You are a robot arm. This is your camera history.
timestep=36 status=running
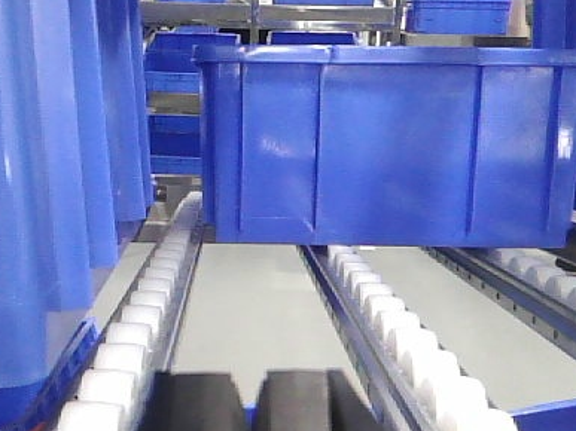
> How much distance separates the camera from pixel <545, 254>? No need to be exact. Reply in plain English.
The depth is 652 mm.
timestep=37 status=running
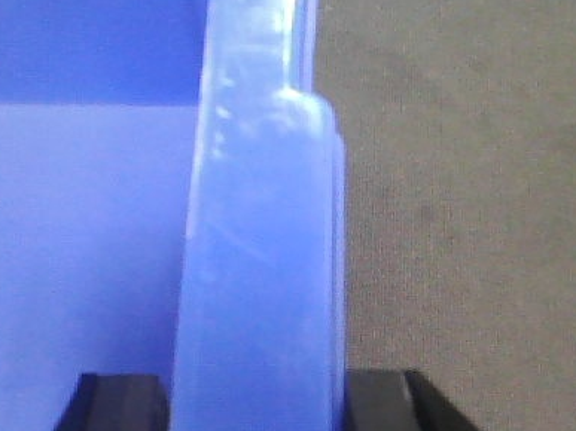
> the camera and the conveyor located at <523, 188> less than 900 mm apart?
Yes.
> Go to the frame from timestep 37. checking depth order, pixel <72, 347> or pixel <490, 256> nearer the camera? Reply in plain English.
I'd say pixel <72, 347>.
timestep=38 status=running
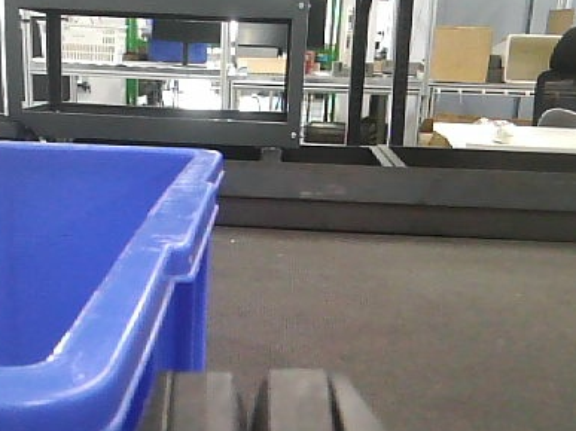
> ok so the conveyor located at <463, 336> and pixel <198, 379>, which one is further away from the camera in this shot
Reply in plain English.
The conveyor located at <463, 336> lies farther out.
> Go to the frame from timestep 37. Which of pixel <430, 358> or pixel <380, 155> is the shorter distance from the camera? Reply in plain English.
Pixel <430, 358>, by the look of it.
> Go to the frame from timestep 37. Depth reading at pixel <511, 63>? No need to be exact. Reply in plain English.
Estimated at 594 mm.
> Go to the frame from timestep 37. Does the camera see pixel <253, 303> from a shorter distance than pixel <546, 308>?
Yes.
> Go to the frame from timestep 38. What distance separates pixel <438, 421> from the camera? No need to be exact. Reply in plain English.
Estimated at 520 mm.
